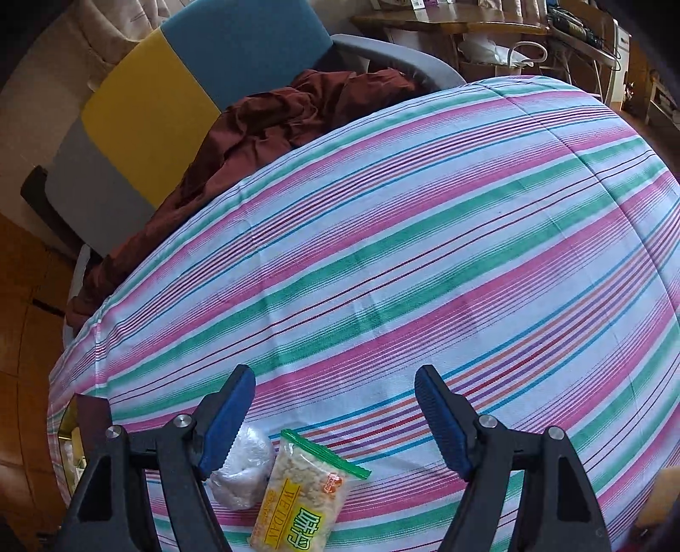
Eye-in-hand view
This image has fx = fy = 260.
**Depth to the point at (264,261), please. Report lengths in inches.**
Looks like 8.5 in.

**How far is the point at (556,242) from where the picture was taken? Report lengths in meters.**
The point at (556,242) sits about 0.134 m away.

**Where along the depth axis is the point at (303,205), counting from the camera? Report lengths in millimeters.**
I'd say 223 mm.

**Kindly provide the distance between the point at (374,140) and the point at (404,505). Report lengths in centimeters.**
I'd say 30.2 cm.

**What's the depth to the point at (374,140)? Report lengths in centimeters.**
It's 22.5 cm away.

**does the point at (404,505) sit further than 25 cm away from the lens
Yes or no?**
no

